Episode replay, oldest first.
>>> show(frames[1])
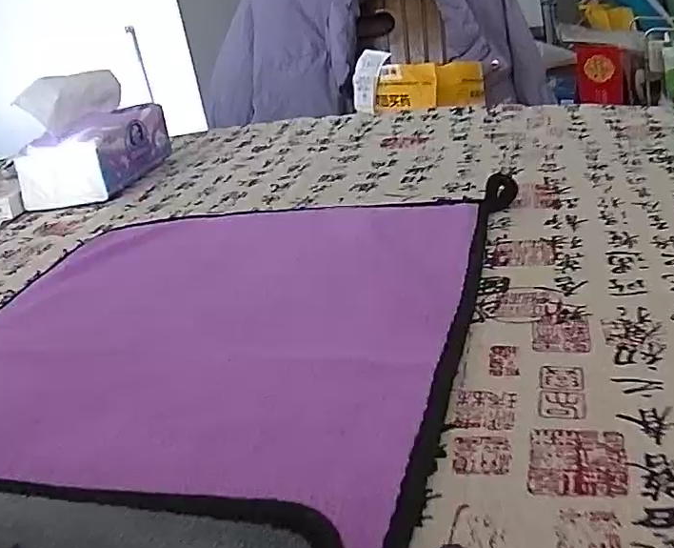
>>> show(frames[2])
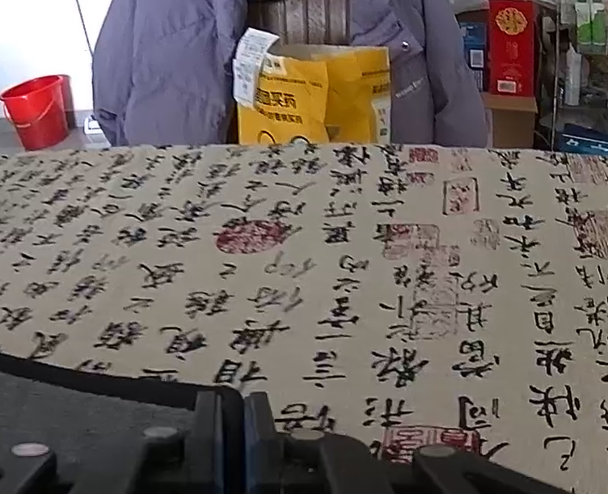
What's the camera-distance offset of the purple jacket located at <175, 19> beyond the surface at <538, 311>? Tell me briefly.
It's 53.3 centimeters farther away.
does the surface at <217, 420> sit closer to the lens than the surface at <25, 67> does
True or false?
true
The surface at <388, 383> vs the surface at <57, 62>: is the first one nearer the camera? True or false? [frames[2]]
true
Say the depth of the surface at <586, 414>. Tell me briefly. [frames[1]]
24.4 centimeters, roughly.
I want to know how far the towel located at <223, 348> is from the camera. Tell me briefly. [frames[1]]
Estimated at 32.1 centimeters.
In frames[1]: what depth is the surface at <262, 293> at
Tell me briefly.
36.7 centimeters, roughly.
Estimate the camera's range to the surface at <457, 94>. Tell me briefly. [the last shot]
The depth is 78.1 centimeters.
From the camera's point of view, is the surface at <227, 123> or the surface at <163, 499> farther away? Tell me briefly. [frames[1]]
The surface at <227, 123> sits farther back.
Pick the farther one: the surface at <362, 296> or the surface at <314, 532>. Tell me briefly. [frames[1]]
That's the surface at <362, 296>.
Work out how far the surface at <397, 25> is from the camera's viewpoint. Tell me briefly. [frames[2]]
68.5 centimeters from the camera.
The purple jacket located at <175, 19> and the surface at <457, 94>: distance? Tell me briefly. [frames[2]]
The distance is about 40.6 centimeters.
